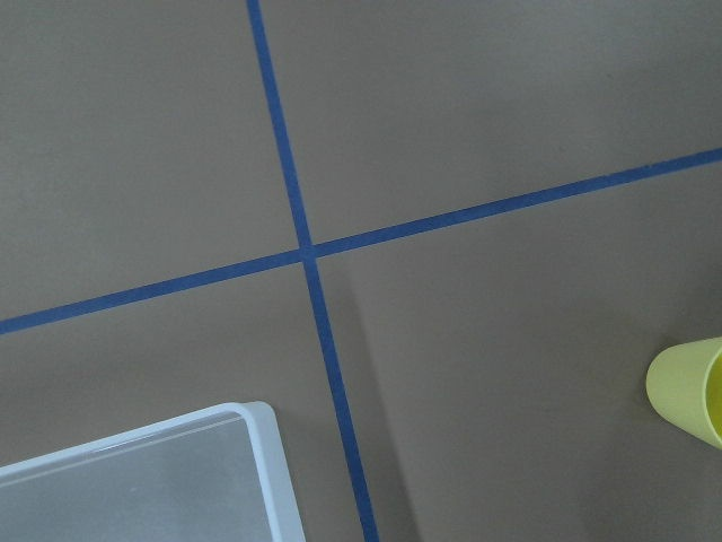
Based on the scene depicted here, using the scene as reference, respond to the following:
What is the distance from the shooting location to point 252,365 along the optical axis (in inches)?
14.98

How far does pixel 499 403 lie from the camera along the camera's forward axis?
377 millimetres

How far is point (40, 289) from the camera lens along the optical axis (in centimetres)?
38.7

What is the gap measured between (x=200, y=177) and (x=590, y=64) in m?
0.314

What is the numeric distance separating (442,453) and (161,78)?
353mm

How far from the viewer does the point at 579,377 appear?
14.92 inches

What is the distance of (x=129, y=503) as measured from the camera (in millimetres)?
367

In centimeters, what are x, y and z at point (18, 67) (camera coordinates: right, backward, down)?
(-26.9, -40.9, -16.2)

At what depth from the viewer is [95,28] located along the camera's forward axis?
16.25 inches

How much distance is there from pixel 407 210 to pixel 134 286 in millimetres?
210

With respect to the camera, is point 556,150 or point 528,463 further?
point 556,150

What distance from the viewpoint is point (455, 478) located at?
0.370 m

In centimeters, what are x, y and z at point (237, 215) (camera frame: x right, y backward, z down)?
(-9.3, -39.4, -4.4)

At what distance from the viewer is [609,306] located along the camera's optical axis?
38.5 centimetres

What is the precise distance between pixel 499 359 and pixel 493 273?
63 mm

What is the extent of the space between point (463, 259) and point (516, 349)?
0.076 meters

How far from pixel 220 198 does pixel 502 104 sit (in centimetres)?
22.7

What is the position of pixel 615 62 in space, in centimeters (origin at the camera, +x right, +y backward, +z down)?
(19.8, -40.8, -16.5)

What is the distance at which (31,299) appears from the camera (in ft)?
1.268
